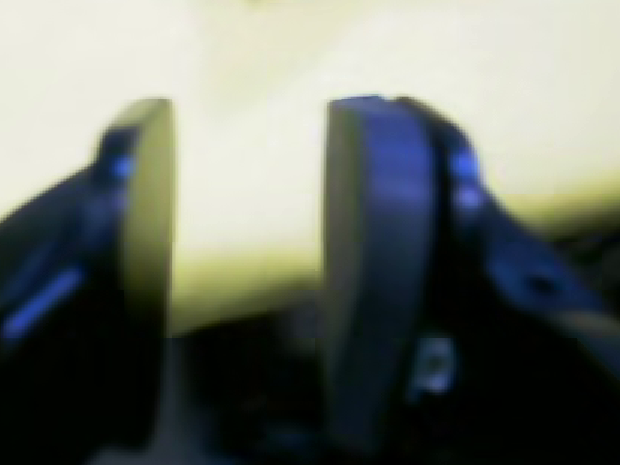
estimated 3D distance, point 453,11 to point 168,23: 66 millimeters
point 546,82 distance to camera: 189 millimeters
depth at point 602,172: 187 millimeters
